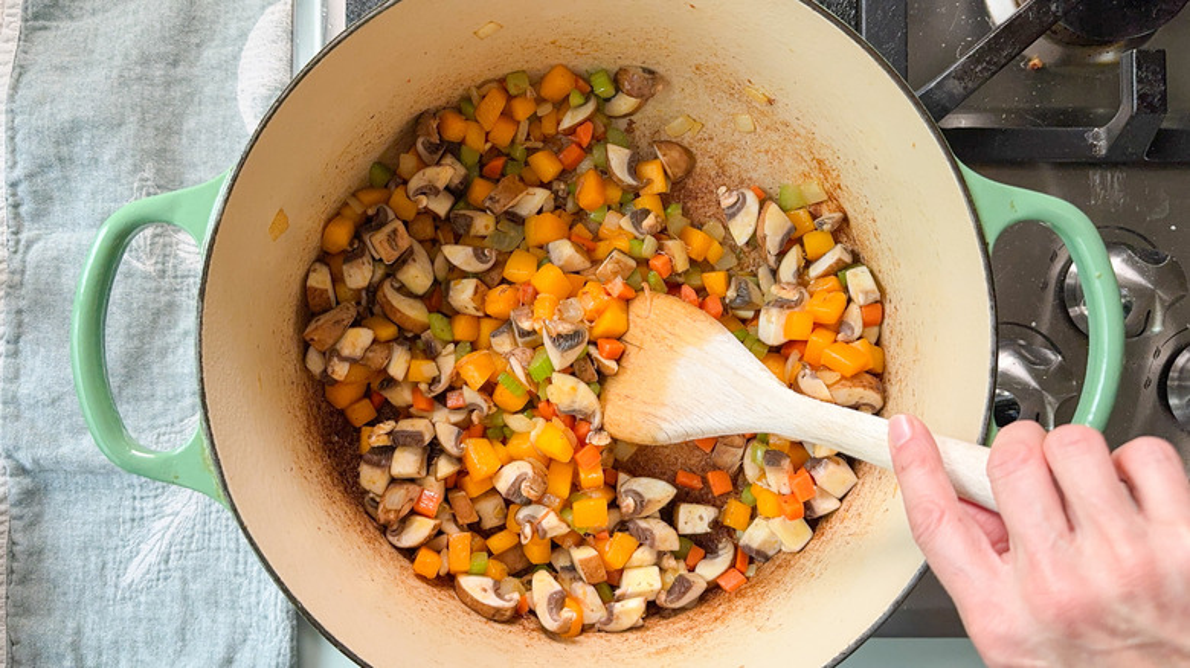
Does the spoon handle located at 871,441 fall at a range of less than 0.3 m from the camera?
No

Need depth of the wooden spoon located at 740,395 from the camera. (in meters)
About 0.462 m

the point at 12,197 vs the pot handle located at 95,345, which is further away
The point at 12,197

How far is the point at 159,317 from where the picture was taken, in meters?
About 0.523 m

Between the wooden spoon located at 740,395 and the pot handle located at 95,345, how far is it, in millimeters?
About 225 mm

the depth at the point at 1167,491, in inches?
About 13.4 in

